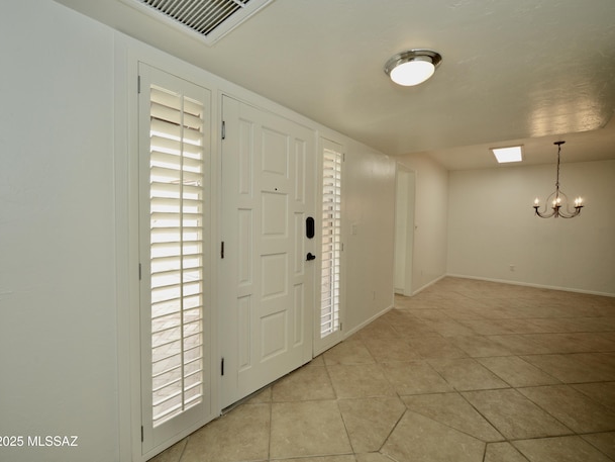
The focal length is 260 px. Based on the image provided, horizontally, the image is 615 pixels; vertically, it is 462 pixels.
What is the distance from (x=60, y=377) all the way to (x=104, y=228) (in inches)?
27.2

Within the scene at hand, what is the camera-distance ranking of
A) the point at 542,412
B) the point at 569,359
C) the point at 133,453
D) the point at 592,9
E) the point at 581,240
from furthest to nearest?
the point at 581,240, the point at 569,359, the point at 542,412, the point at 133,453, the point at 592,9

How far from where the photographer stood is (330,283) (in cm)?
280

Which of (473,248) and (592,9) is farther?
(473,248)

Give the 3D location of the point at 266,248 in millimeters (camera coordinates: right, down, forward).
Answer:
(-330, 136, 2065)

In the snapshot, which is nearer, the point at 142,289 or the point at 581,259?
the point at 142,289

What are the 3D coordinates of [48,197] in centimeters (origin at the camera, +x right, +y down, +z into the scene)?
(-113, -15, 113)

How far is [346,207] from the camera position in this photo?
2.97 meters

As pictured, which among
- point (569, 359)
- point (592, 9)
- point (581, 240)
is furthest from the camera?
point (581, 240)

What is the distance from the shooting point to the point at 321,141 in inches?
101

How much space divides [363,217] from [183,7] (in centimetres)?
260

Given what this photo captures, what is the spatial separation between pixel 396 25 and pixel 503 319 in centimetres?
416

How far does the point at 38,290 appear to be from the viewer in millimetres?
1116

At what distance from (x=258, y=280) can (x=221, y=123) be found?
1153mm

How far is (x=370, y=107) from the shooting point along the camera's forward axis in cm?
217

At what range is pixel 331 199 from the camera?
273 centimetres

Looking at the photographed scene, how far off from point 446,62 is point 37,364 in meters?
2.54

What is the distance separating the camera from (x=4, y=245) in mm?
1033

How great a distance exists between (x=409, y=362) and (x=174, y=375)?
2.13 meters

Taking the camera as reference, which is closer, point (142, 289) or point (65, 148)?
point (65, 148)

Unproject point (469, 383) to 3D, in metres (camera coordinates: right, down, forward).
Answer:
(1.41, 1.33, 2.26)

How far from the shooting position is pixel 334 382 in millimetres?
2252

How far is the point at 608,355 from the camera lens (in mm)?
2756
